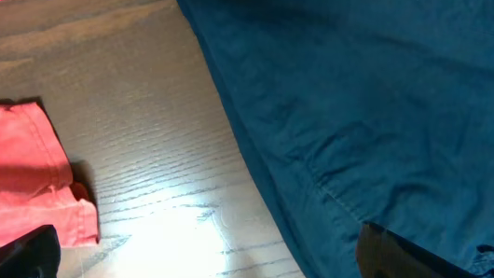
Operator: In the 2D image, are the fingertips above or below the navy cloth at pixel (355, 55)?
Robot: below
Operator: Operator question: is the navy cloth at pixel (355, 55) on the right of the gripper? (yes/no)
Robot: yes
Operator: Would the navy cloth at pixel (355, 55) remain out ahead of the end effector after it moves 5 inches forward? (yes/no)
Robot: yes
